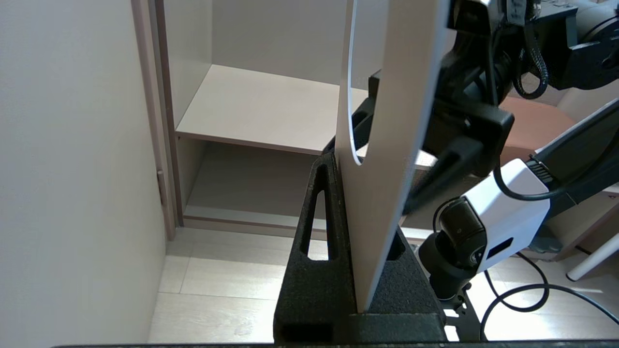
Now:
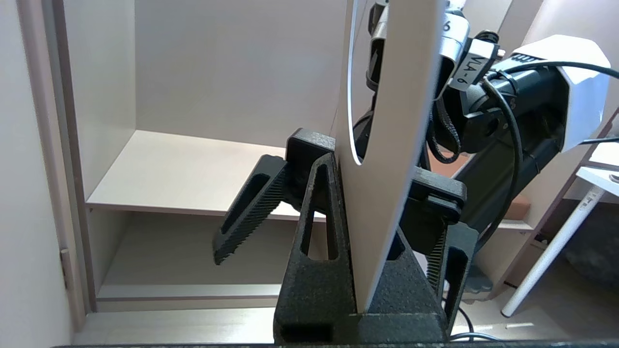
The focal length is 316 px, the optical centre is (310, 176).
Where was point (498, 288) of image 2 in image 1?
[567, 251]
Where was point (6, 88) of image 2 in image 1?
[117, 21]
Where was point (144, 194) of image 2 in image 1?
[223, 127]
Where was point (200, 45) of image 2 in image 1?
out of view
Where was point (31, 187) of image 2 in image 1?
[137, 114]
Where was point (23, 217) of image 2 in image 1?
[133, 140]
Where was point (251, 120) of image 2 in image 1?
[321, 57]
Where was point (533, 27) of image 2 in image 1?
out of view
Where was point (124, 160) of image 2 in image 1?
[204, 93]
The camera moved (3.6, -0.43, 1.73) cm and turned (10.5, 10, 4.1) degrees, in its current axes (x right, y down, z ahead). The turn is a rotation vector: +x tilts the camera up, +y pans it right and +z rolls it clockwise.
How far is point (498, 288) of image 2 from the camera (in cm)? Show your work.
Same point in image 1: (567, 251)
Lens distortion: small
With the camera's turn undone = (567, 251) rotated by (-10.5, -10, -4.1) degrees = (503, 287)
Shift in x = 503 - 498 = 5 px, too small to triangulate
Depth by eye ~ 145.4 cm
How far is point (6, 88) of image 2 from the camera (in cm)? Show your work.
Same point in image 1: (117, 21)
Lens distortion: small
With the camera's turn undone = (117, 21) rotated by (-10.5, -10, -4.1) degrees = (40, 89)
Shift in x = 40 - 6 = 34 px
Pixels from centre = 40 - 310 = -270 px
Depth = (focal length * move right - pixels from centre * move ahead) / shift = (316 * 3.6 - (-270) * 1.73) / 34 = (1137.6 - (-467.1)) / 34 = 1604.7 / 34 = 47.2 cm
